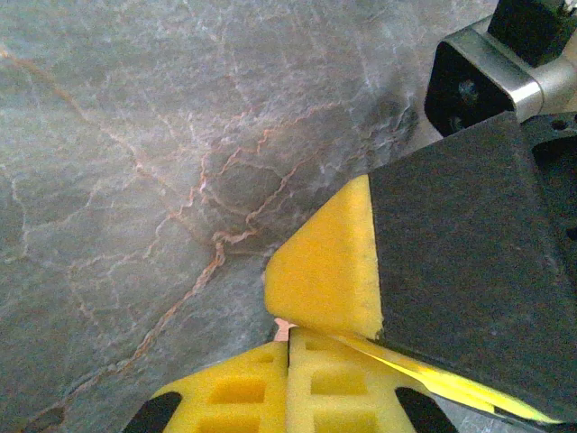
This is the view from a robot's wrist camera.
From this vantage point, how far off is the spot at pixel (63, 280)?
I'd say 3.2 in.

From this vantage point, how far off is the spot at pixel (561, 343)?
I'd say 2.1 in.

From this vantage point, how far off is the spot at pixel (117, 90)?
I'd say 3.5 in.

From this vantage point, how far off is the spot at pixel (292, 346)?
I'd say 3.2 in.

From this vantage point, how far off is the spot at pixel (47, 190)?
I'd say 3.1 in.

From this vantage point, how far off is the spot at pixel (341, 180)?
I'd say 5.1 in.

